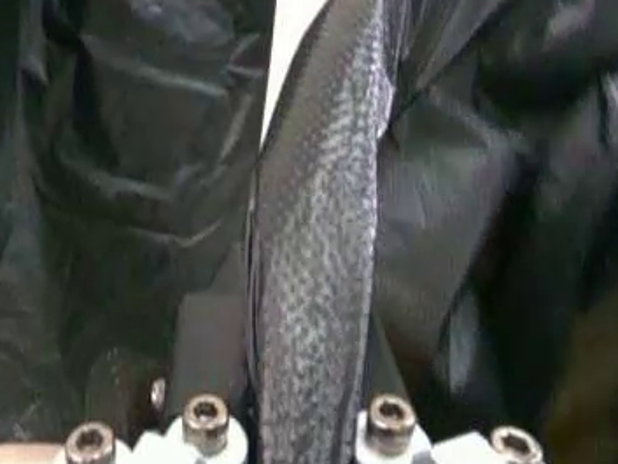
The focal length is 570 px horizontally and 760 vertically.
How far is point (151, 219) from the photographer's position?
38.5cm

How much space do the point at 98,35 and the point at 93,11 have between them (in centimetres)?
1.2

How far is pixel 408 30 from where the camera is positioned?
129 millimetres

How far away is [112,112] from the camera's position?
0.37 m

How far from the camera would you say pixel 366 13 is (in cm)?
11.6

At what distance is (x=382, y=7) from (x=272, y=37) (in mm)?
299

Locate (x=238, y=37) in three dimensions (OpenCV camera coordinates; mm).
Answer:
(-50, -101, 397)

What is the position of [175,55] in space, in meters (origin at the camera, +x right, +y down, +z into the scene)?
(-0.091, -0.090, 0.381)

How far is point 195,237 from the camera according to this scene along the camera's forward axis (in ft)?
1.30

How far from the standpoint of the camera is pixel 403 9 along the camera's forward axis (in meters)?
0.13

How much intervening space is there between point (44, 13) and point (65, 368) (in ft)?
0.59

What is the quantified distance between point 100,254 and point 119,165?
0.05 meters

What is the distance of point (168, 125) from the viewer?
0.38 meters

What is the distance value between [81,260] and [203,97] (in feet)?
0.39

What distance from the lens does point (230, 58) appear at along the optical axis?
397 millimetres

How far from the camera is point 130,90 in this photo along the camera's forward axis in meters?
0.37

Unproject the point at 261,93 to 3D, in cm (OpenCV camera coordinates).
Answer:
(-3.5, -7.3, 40.9)
